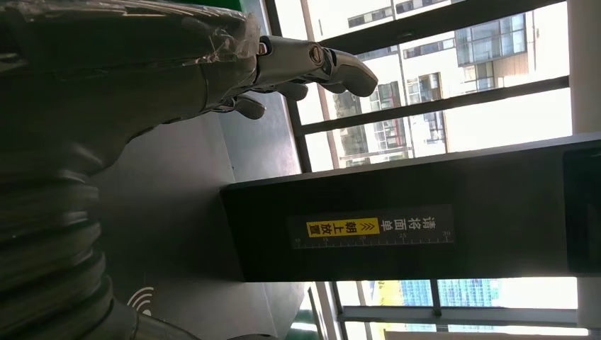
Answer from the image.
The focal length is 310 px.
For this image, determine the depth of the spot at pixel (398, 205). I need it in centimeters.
35.9 centimeters

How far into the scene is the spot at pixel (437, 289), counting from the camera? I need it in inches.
90.3 inches

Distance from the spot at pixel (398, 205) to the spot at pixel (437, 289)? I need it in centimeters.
230.0 centimeters

